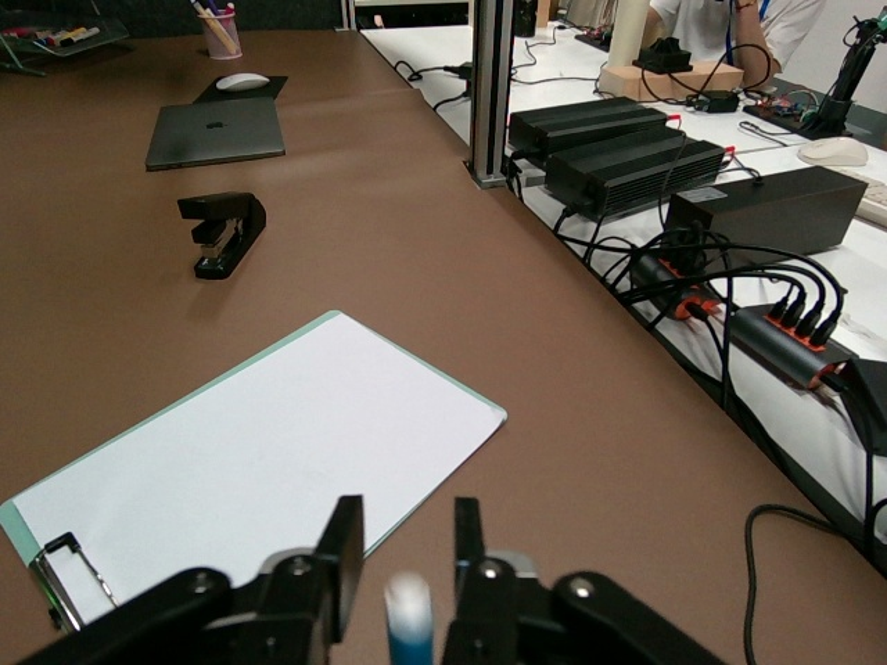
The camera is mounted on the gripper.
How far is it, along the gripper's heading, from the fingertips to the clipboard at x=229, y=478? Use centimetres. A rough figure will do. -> ~22 centimetres.
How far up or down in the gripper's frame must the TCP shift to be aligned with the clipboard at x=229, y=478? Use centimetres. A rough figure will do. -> 7 centimetres down.
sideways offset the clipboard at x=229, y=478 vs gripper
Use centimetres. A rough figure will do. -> 15 centimetres left.
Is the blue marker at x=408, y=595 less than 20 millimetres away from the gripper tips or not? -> Nope.
